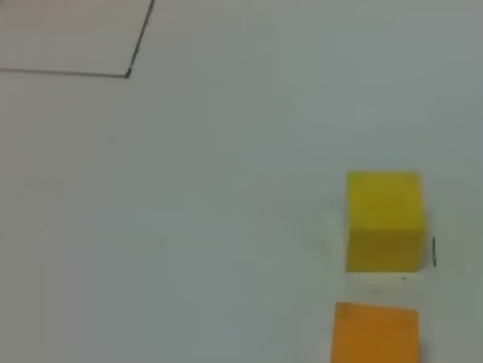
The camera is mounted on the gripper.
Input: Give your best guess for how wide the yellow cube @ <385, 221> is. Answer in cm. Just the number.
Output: 4.1
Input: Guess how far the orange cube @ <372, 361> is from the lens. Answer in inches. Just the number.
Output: 14.0
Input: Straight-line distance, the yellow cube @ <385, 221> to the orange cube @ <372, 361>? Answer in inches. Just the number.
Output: 3.2
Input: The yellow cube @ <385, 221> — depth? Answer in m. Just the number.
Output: 0.403
